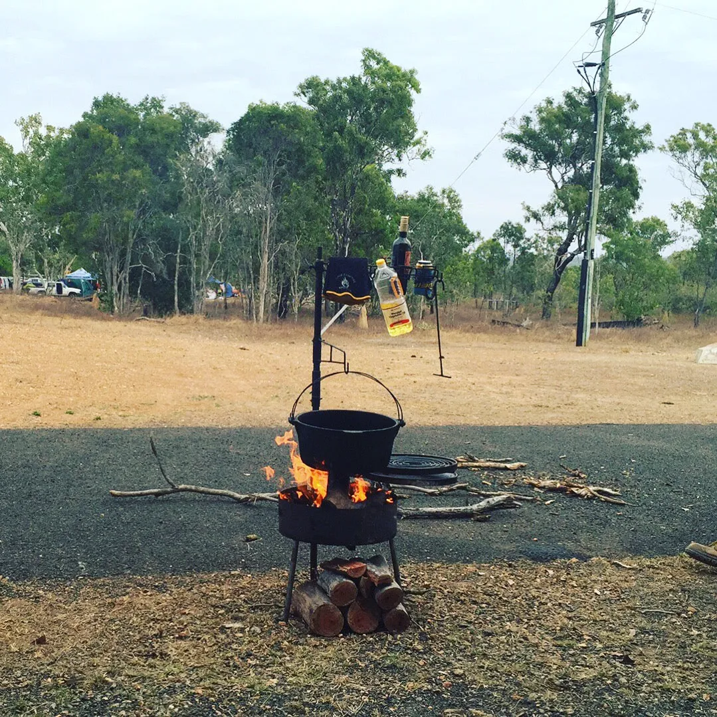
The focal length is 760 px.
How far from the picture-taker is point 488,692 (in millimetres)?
2971

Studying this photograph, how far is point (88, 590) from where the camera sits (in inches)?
153

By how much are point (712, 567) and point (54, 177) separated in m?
31.1

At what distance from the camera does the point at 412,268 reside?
4891 mm

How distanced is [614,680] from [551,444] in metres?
5.20

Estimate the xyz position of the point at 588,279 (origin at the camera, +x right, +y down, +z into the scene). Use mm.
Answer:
(6596, -2269, 21828)

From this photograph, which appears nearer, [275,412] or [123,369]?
[275,412]

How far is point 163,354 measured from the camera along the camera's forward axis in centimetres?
1507

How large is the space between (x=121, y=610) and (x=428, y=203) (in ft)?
115

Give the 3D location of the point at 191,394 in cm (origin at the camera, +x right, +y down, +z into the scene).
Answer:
(-247, 53, 1120)

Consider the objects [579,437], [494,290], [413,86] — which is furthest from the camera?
[494,290]

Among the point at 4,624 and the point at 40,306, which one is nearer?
the point at 4,624

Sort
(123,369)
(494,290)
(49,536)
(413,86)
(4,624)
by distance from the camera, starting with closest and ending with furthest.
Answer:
(4,624), (49,536), (123,369), (413,86), (494,290)

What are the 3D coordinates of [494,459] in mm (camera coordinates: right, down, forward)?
(1302, 970, 7309)

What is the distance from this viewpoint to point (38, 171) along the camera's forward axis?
1538 inches

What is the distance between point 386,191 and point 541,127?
722 centimetres

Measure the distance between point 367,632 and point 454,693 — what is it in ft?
2.01

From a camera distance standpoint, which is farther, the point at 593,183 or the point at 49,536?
the point at 593,183

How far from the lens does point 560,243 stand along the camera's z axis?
33500 mm

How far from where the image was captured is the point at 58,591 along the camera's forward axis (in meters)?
3.86

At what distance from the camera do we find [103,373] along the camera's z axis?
12.3m

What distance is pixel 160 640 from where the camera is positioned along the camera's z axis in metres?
3.31

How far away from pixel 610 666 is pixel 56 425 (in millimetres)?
6940
